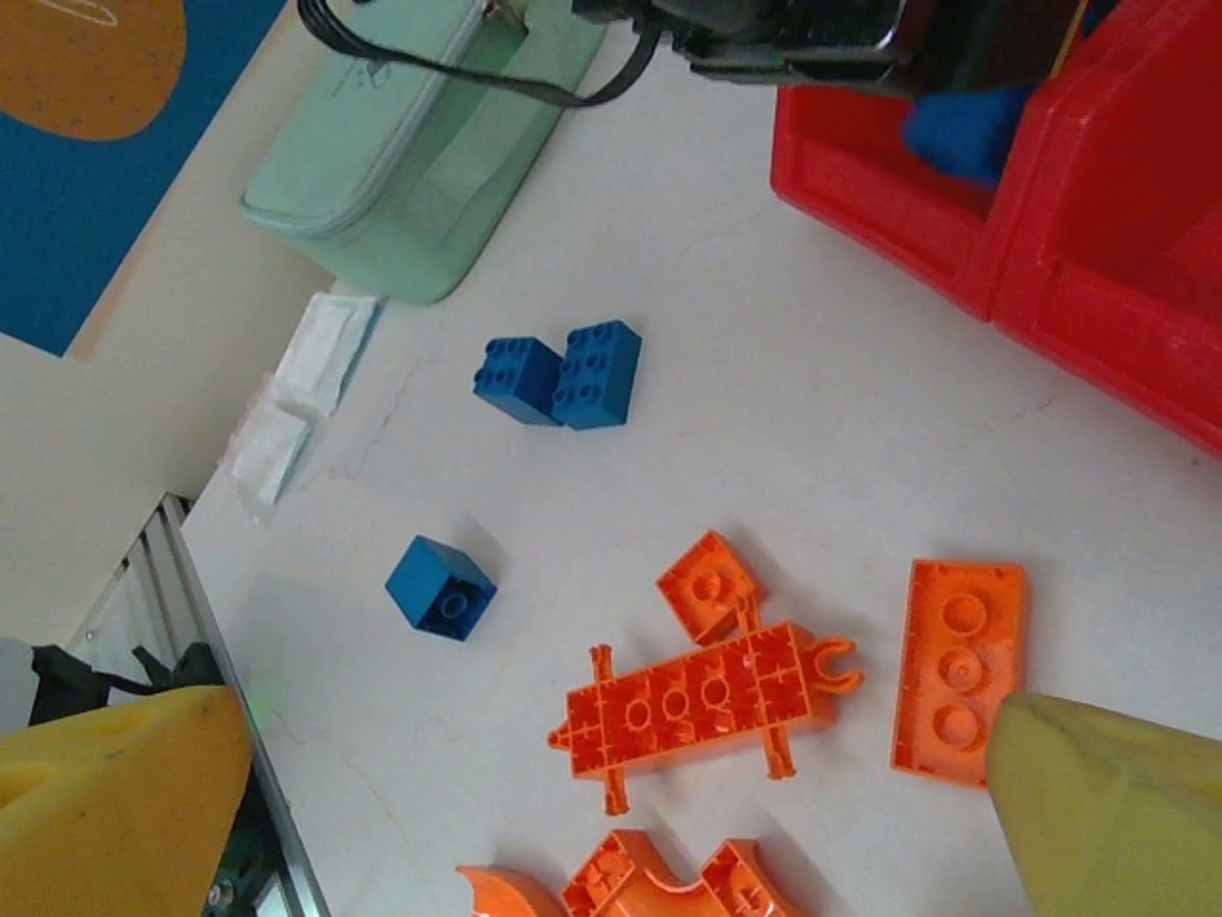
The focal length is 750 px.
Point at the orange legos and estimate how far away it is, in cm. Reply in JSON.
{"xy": [707, 705], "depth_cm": 25.1}
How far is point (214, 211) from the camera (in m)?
0.612
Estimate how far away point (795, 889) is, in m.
0.233
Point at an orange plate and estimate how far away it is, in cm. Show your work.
Pixel: (959, 640)
Endpoints: (949, 781), (973, 563)
Size in pixels = √((973 − 949)² + (781 − 563)²) = 219 px
Physical size ≈ 6.4 cm
Depth = focal length × physical size / size in pixels = 750 × 6.4 / 219 = 21.9 cm
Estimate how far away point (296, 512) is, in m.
0.524
